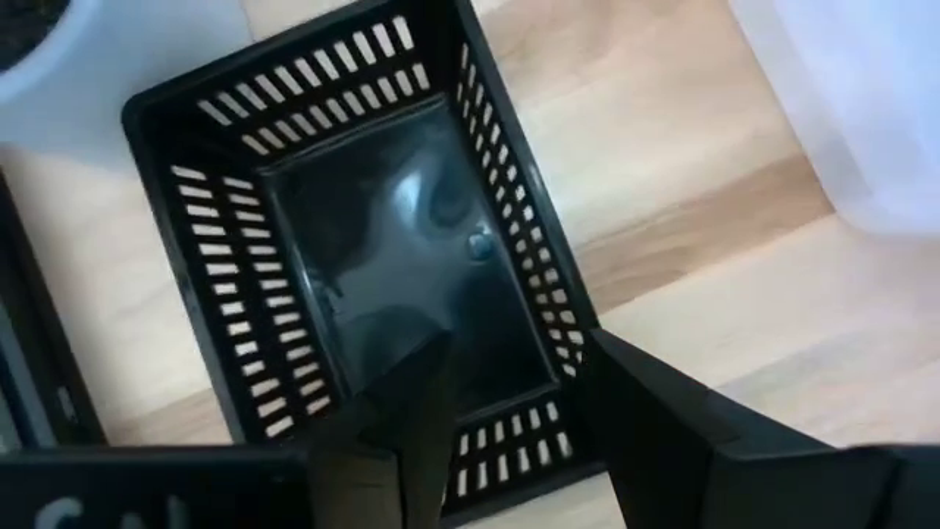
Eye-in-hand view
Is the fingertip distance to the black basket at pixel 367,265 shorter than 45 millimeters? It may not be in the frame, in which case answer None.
no
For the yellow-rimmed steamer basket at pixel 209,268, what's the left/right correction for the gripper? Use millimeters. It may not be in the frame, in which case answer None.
None
